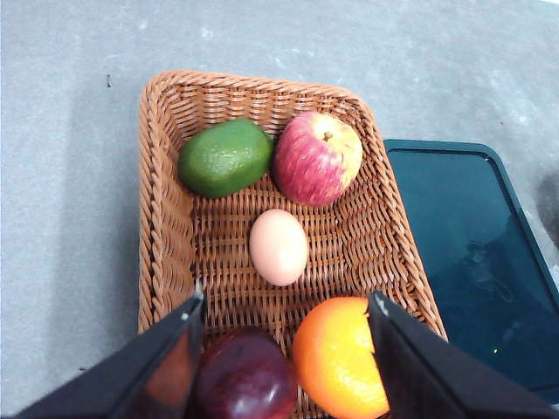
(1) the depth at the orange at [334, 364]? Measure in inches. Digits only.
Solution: 9.5
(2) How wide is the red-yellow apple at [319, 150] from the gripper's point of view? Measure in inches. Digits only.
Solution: 2.6
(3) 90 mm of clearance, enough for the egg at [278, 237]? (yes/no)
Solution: yes
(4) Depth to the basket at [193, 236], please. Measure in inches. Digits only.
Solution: 12.3
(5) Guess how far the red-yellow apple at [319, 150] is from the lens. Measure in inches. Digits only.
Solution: 11.8
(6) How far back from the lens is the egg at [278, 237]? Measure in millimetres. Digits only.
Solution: 294
